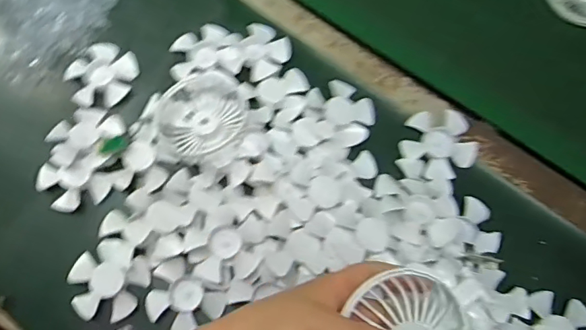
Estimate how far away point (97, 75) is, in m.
0.510
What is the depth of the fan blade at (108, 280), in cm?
44.9
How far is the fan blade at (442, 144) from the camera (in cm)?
48.1
